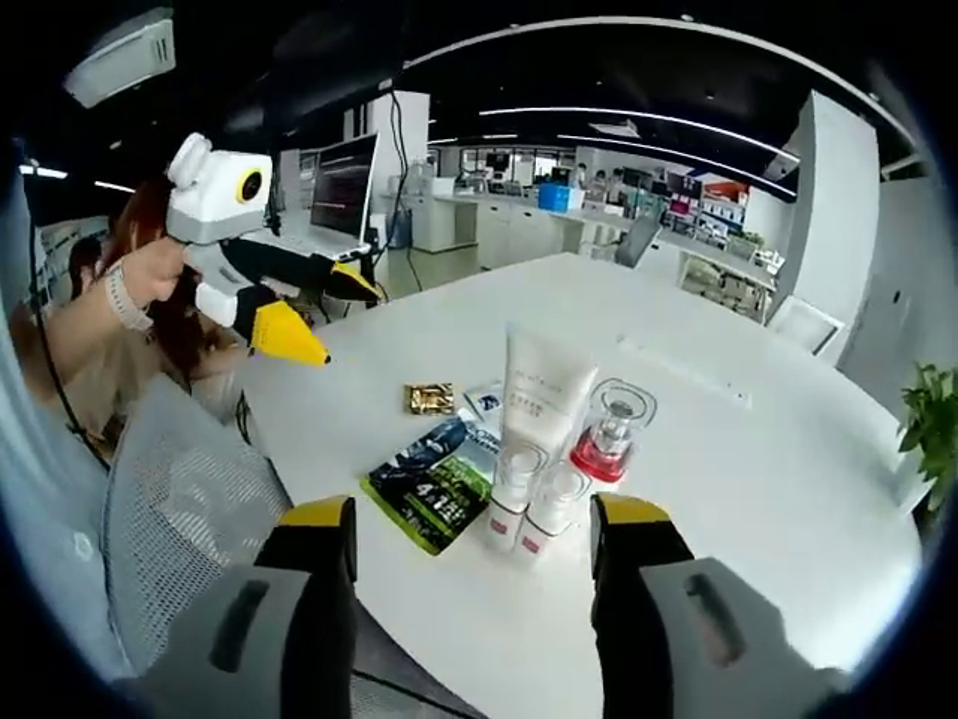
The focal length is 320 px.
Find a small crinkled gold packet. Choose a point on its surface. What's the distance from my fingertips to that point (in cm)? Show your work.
Where the fingertips would meet: pixel (502, 488), depth ≈ 12.8 cm
Small crinkled gold packet: pixel (431, 399), depth ≈ 40.8 cm
Forward = object depth − fingertip depth = 40.8 − 12.8 = 28.0 cm
Right of the fingertips ≈ -6.9 cm
Down from the fingertips ≈ -0.3 cm
Straight-line distance = √(forward² + right² + down²) = √(28.0² + (-6.9)² + (-0.3)²) = 28.8 cm
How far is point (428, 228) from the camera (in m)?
3.433
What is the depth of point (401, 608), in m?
0.186
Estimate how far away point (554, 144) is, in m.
4.586
